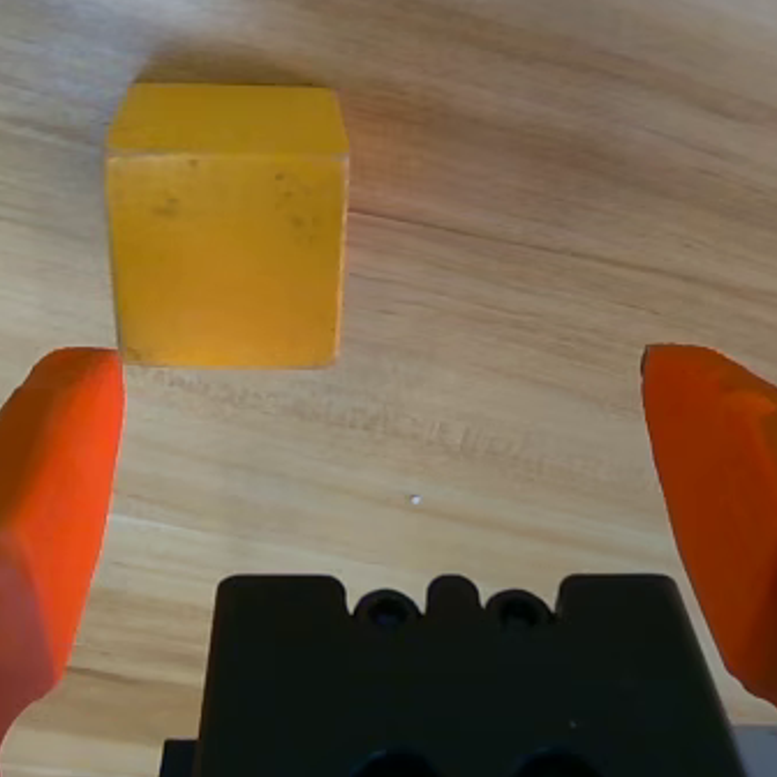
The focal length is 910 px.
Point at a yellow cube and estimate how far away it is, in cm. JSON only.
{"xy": [227, 176], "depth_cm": 14.3}
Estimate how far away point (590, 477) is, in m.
0.23
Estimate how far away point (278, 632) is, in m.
0.07
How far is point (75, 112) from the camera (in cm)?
17.5
